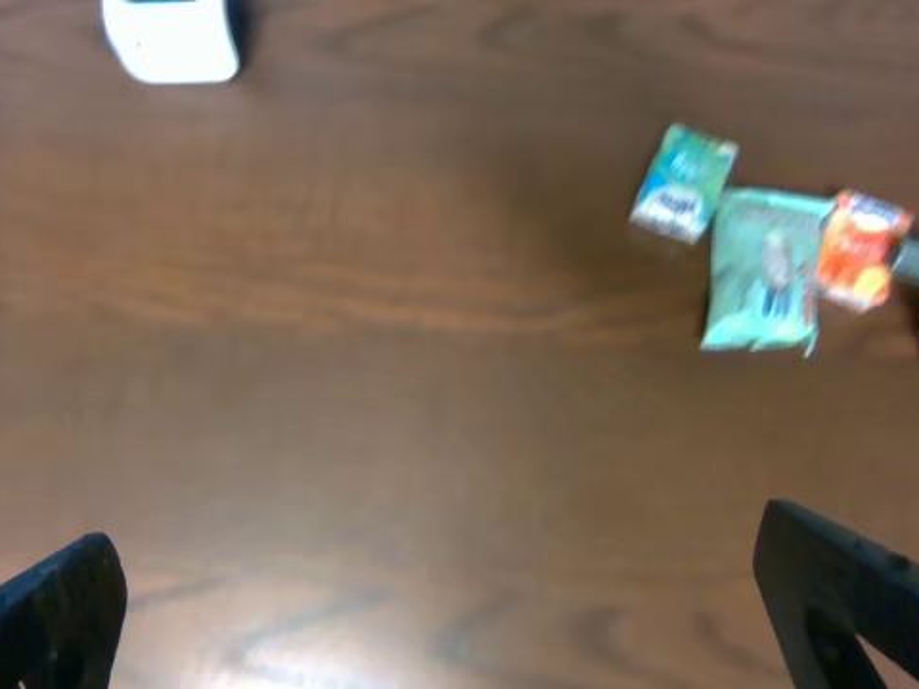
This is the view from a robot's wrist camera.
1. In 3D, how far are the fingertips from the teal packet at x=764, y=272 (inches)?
About 16.6 in.
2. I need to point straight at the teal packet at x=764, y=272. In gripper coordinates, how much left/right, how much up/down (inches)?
Right: 9.4 in and down: 2.5 in.
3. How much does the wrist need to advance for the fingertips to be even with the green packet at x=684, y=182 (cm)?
About 39.0 cm.
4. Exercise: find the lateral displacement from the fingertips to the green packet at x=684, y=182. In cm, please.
Right: 19.1 cm.
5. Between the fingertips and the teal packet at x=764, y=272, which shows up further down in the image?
The fingertips.
